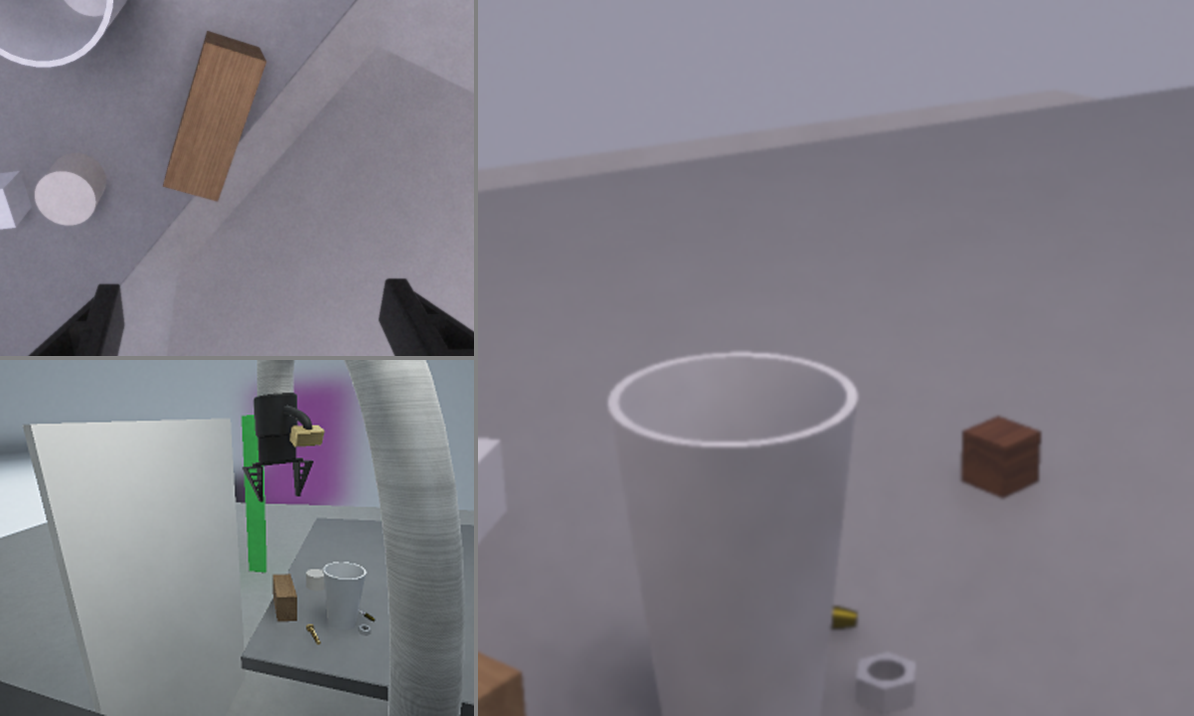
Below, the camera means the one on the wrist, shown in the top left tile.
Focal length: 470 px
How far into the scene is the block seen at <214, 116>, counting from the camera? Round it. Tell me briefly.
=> In camera coordinates, the block seen at <214, 116> has a depth of 30cm.
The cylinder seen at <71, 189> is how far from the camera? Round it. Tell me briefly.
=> Relative to the camera, the cylinder seen at <71, 189> sits at a depth of 34cm.
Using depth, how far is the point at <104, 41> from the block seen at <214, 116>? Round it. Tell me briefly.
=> The point at <104, 41> and the block seen at <214, 116> are 11cm apart.
